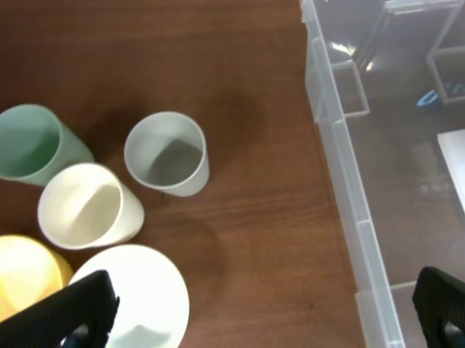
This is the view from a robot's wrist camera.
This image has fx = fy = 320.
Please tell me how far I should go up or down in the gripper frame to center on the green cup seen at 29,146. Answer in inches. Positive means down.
2.0

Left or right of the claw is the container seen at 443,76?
right

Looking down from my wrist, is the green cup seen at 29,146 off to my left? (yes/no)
yes

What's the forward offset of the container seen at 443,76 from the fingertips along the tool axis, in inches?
14.2

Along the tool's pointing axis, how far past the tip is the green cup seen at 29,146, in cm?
25.2

